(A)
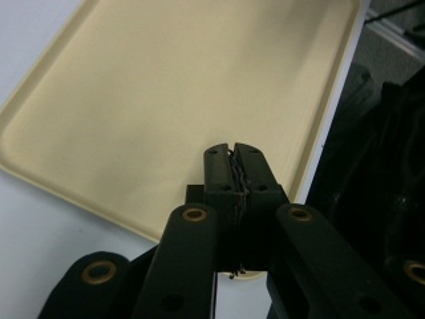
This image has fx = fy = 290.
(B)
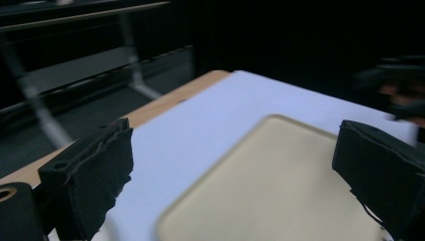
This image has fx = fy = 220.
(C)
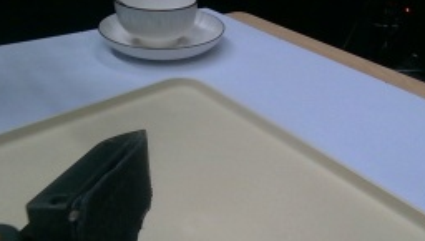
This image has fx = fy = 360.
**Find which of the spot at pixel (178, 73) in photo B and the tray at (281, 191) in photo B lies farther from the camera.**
I think the spot at pixel (178, 73) in photo B.

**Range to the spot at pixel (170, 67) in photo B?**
Somewhere near 247.9 centimetres.

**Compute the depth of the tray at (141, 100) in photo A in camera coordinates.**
The camera is 27.3 centimetres from the tray at (141, 100) in photo A.

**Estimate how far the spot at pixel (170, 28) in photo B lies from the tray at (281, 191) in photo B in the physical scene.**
Looks like 264.6 centimetres.

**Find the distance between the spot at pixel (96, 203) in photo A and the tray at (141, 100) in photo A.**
My estimate is 10.3 centimetres.

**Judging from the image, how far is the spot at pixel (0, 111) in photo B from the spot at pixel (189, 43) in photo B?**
Somewhere around 210.3 centimetres.

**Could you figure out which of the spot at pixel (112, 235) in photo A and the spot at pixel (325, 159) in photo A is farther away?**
The spot at pixel (325, 159) in photo A is further.

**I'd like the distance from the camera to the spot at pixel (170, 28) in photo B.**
I'd estimate 261.9 centimetres.

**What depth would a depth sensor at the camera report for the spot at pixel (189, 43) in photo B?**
About 296.3 centimetres.

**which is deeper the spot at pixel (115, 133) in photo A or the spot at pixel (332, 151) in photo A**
Probably the spot at pixel (332, 151) in photo A.

